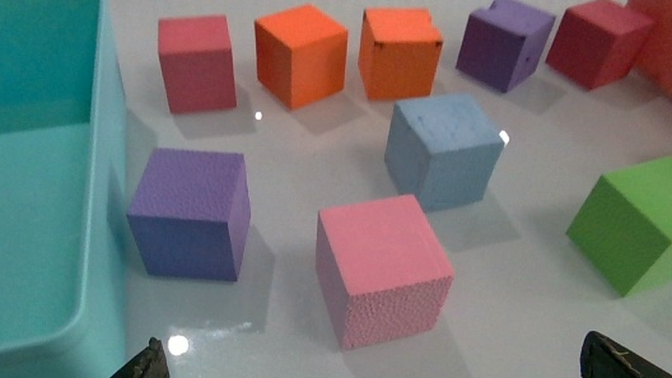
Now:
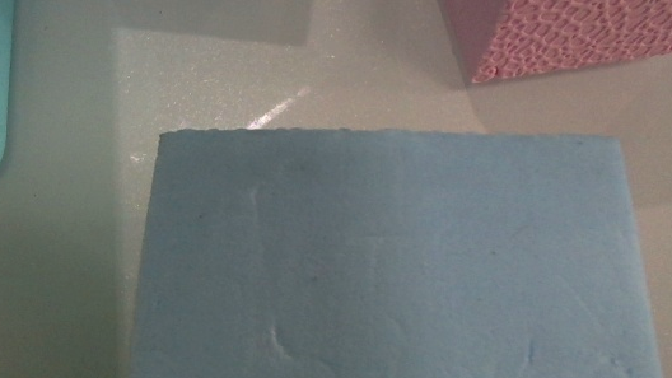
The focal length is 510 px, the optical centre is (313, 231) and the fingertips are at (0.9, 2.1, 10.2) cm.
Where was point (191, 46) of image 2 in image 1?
[209, 334]
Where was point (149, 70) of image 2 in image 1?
[187, 349]
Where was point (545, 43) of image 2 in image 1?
[368, 334]
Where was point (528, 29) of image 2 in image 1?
[359, 330]
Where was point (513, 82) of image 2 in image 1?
[361, 347]
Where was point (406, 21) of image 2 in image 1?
[312, 317]
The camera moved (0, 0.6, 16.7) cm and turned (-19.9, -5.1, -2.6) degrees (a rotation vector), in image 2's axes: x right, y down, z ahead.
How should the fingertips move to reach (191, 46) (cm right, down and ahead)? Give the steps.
Match in image 1: (209, 334)
Lens distortion: small
Without the rotation = (209, 334) rotated by (19.9, 5.1, 2.6) degrees = (256, 151)
Shift in y = 151 - 46 = 105 px
Pixels from centre = 151 - 231 = -80 px
Depth = (focal length · move down - pixels from centre · move ahead) / shift = (510 · 0.6 - (-80) · 16.7) / 105 = (306 - (-1336)) / 105 = 1642 / 105 = 15.6 cm
Right of the camera = (x - centre x) · depth / focal length = (191 - 313) · 15.6 / 510 = -3.7 cm
Down from the camera = (y - centre y) · depth / focal length = (46 - 231) · 15.6 / 510 = -5.7 cm
From the fingertips = (right, down, depth) - fingertips = (-3.7, -5.7, 15.6) - (0.9, 2.1, 10.2) = (-4.6, -7.8, 5.4) cm
Would closing now pinch that exact spot? no
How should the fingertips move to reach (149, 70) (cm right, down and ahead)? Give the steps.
Match in image 1: (187, 349)
Lens distortion: small
Without the rotation = (187, 349) rotated by (19.9, 5.1, 2.6) degrees = (235, 164)
Shift in y = 164 - 70 = 94 px
Pixels from centre = 164 - 231 = -67 px
Depth = (focal length · move down - pixels from centre · move ahead) / shift = (510 · 0.6 - (-67) · 16.7) / 94 = (306 - (-1118.9)) / 94 = 1424.9 / 94 = 15.2 cm
Right of the camera = (x - centre x) · depth / focal length = (149 - 313) · 15.2 / 510 = -4.9 cm
Down from the camera = (y - centre y) · depth / focal length = (70 - 231) · 15.2 / 510 = -4.8 cm
From the fingertips = (right, down, depth) - fingertips = (-4.9, -4.8, 15.2) - (0.9, 2.1, 10.2) = (-5.8, -6.9, 5.0) cm
Would closing now pinch that exact spot? no
